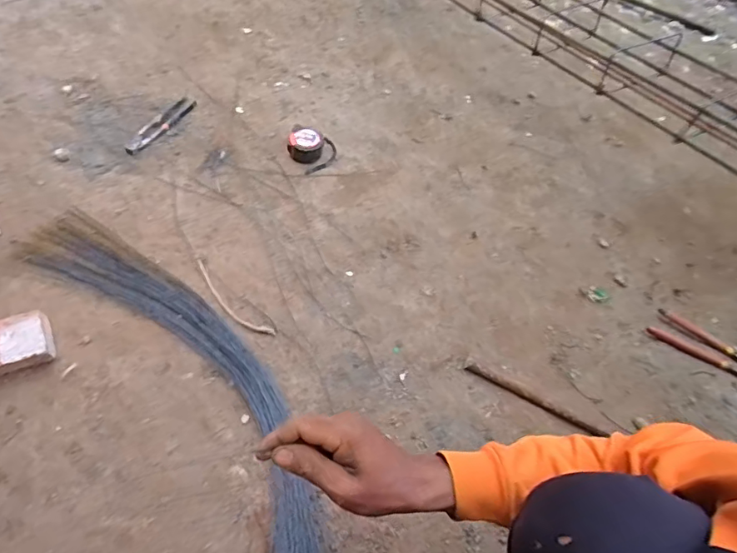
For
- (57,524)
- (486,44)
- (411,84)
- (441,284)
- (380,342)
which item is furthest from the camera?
(486,44)

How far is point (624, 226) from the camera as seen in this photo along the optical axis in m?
1.096

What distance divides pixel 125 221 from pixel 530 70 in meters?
1.048

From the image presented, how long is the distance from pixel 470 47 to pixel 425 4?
186 millimetres

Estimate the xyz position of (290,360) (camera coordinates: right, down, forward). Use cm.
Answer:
(-12.6, 13.5, 82.4)

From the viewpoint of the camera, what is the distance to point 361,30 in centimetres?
143.5

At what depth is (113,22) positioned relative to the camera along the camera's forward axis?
1337 mm

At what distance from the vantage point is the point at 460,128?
1233 millimetres

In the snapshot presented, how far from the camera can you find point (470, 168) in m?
1.141

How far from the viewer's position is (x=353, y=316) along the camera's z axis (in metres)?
0.880

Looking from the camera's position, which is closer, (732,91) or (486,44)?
(732,91)

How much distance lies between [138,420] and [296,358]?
250 millimetres

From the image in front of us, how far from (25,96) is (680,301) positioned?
1.438 m

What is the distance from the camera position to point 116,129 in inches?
44.58

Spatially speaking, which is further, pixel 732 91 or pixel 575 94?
pixel 575 94

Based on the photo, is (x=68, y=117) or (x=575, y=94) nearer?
(x=68, y=117)

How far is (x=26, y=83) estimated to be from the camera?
1158 millimetres

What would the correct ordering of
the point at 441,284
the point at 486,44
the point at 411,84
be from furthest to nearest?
the point at 486,44, the point at 411,84, the point at 441,284

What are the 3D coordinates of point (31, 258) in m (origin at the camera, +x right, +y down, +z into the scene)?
(-0.609, -0.032, 0.896)

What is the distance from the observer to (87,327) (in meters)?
0.824

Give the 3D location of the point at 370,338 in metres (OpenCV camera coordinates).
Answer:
(0.002, 0.103, 0.856)

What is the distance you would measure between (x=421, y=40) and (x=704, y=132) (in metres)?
0.755

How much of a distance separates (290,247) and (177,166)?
33.5 cm
